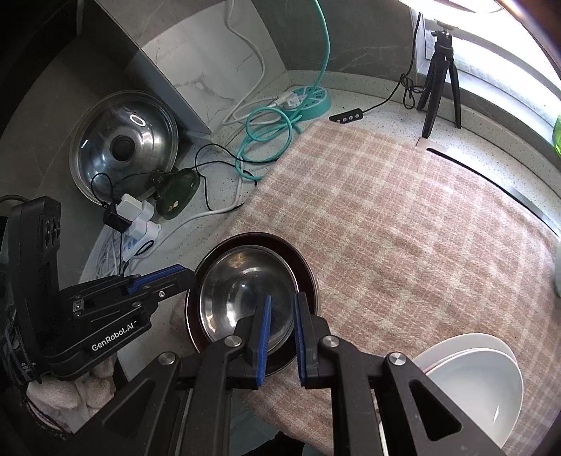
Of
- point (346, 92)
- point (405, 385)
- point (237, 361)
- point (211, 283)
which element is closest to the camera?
point (405, 385)

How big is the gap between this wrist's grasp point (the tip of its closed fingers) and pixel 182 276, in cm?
9.6

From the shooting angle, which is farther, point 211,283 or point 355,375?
point 211,283

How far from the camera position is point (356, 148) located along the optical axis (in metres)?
0.298

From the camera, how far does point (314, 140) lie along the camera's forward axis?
1.081ft

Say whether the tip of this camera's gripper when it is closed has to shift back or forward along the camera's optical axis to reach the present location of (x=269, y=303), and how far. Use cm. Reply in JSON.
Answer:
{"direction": "back", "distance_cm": 1.8}

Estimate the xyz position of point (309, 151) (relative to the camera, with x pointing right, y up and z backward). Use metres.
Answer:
(0.045, 0.149, -0.325)

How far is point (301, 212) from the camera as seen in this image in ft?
0.946

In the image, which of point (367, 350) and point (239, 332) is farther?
point (367, 350)

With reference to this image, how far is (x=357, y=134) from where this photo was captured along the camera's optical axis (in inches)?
12.07

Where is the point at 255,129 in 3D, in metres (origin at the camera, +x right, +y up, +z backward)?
(-0.062, 0.263, -0.447)

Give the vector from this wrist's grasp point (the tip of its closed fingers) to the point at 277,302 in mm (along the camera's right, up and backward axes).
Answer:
(-6, -19, -71)

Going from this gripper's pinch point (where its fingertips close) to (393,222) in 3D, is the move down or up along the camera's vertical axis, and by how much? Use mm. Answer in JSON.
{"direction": "up", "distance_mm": 62}

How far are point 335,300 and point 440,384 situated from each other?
15.9 cm

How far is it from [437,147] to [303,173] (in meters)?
0.252

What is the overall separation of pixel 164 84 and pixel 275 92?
0.957ft

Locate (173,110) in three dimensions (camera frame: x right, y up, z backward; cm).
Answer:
(-27.5, 33.9, -42.2)

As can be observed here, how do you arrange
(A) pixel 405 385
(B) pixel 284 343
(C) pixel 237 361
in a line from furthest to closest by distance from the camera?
(B) pixel 284 343 > (C) pixel 237 361 > (A) pixel 405 385

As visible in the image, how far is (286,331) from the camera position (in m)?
0.178

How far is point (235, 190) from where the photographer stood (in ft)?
1.304

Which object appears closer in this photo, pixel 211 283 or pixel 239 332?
pixel 239 332

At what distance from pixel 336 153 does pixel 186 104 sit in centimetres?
32.8

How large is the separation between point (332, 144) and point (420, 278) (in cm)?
24.0

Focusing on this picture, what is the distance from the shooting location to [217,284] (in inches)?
8.80

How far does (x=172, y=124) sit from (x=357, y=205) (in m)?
0.506

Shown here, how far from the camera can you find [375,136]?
0.966ft

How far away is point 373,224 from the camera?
0.246 metres
